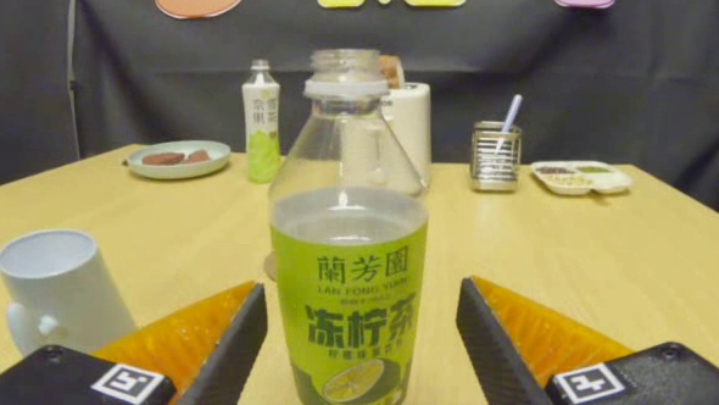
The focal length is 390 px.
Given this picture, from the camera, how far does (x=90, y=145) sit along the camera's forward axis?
0.93m

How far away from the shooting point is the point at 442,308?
31.1 centimetres

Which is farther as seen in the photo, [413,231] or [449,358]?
[449,358]

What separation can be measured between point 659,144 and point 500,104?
0.42 metres

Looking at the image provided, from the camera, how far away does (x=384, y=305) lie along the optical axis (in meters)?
0.15

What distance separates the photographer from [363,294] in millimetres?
142

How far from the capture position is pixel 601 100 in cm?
72.2

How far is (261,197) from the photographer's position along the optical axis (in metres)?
0.57

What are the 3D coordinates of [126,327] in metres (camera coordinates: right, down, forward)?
(-0.145, 0.100, 0.205)

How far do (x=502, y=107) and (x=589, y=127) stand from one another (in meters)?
0.21

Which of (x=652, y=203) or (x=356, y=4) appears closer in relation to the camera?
(x=652, y=203)

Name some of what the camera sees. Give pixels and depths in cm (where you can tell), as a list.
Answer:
- uncapped clear bottle (347,256)
- white container (412,129): 54.3 cm
- straw (512,112): 61.1 cm
- white cup (60,290): 16.0 cm
- small tray (583,176): 56.7 cm
- wooden table (647,268): 31.7 cm

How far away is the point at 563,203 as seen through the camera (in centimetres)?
51.9

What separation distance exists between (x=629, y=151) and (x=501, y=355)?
0.88m

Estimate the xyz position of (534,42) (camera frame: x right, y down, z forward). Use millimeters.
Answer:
(375, -373, 704)

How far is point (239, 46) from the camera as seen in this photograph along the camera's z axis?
2.609 feet

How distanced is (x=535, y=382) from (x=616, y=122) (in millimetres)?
870

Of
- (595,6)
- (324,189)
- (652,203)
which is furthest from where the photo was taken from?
(595,6)
